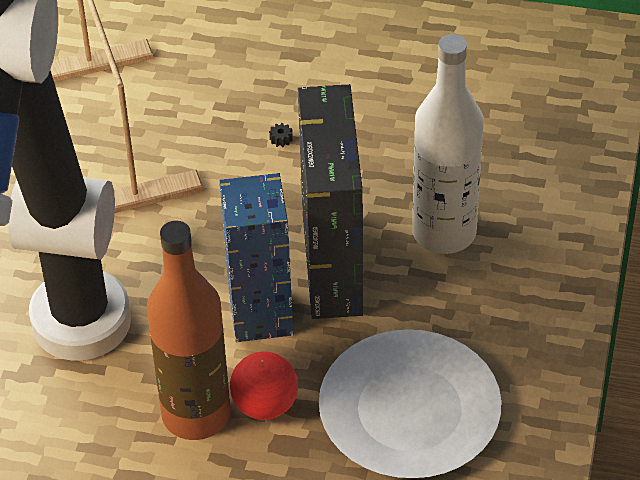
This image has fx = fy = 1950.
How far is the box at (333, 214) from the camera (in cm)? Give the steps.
Actual span ~ 26.3 cm
Edge pixels: (328, 86), (337, 316)
Apparent span = sqrt((337 - 328)**2 + (316 - 86)**2) = 230 px
Depth = focal length * actual span / apparent span = 1950 * 26.3 / 230 = 223.0 cm
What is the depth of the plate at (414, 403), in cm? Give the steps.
Actual span ~ 19.6 cm
Edge pixels: (319, 403), (500, 403)
Apparent span = 500 - 319 = 181 px
Depth = focal length * actual span / apparent span = 1950 * 19.6 / 181 = 211.2 cm
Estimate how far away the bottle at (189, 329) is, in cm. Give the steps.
Actual span ~ 7.4 cm
Edge pixels: (150, 334), (222, 326)
Apparent span = sqrt((222 - 150)**2 + (334 - 326)**2) = 72 px
Depth = focal length * actual span / apparent span = 1950 * 7.4 / 72 = 200.4 cm
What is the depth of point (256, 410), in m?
2.083
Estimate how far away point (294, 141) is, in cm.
239.2
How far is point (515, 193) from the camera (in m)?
2.330
